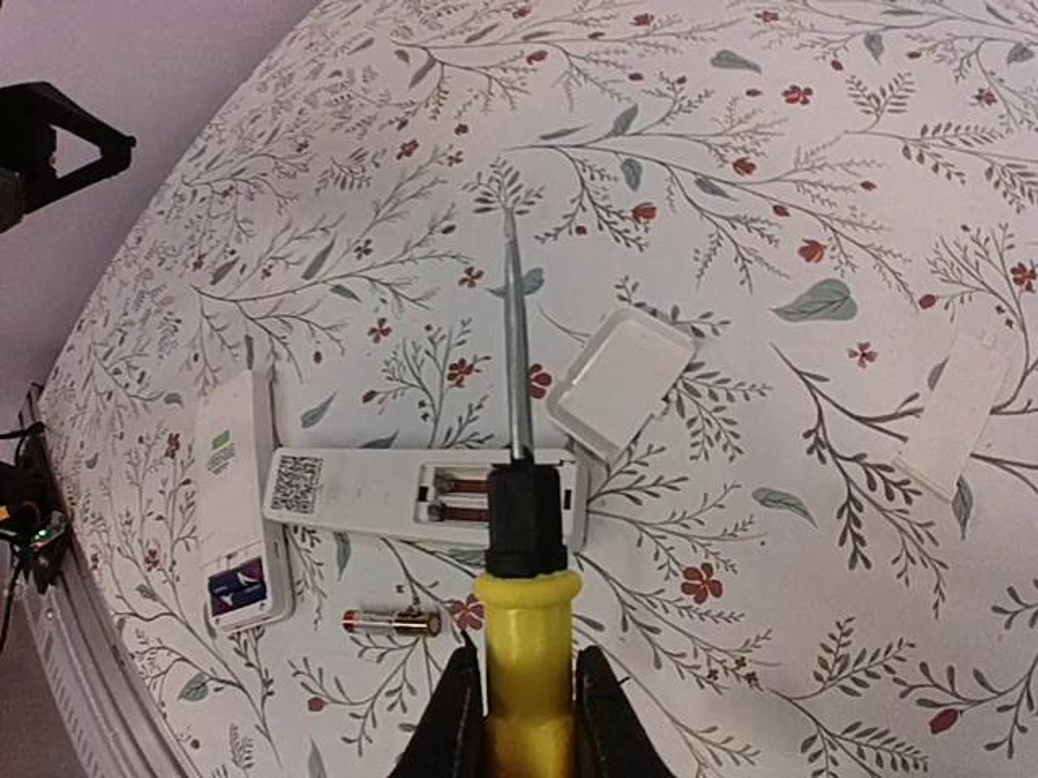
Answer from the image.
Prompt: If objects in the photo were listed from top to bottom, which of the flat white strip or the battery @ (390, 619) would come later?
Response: the battery

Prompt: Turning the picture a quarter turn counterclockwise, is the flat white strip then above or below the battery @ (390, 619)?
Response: above

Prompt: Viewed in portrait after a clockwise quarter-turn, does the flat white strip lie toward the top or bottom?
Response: bottom

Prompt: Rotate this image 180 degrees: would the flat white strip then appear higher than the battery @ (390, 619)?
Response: no

